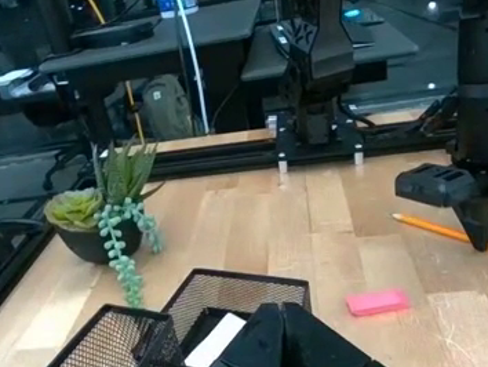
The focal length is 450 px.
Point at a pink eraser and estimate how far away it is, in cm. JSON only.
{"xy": [386, 301], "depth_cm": 37.9}
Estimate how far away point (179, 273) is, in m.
0.47
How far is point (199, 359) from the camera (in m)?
0.35
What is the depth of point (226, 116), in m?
0.97
